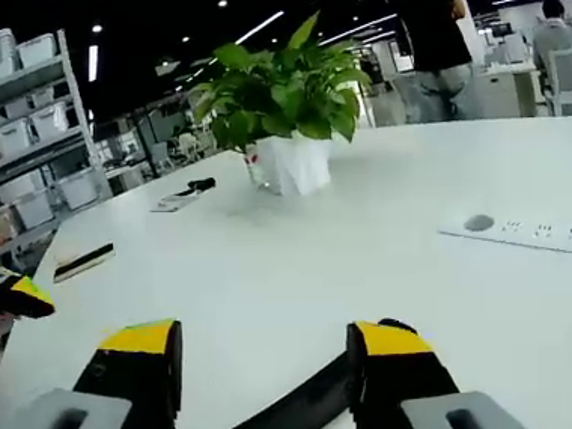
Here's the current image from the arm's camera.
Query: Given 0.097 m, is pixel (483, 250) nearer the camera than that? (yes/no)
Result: No.
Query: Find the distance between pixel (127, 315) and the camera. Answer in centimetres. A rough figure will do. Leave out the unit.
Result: 32
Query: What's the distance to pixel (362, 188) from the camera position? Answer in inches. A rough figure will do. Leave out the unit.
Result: 17
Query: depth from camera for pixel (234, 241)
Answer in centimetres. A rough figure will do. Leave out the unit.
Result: 41
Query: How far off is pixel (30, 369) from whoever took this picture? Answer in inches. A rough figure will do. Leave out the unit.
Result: 10
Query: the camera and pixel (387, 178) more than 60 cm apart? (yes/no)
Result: No.
